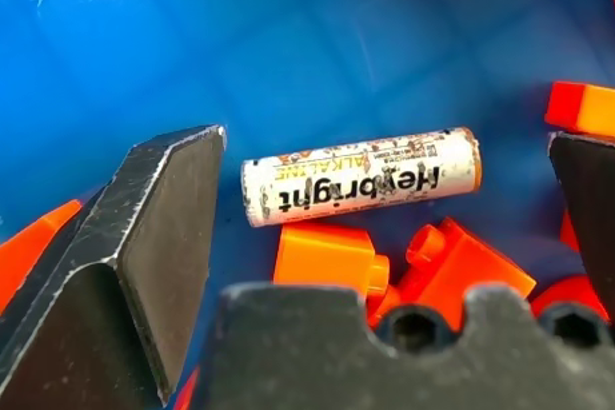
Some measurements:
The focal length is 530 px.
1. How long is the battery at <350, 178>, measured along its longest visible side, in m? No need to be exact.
Based on the photo, the length of the battery at <350, 178> is estimated at 0.05 m.
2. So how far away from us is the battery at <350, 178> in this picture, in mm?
The estimated depth of the battery at <350, 178> from the camera is 105 mm.
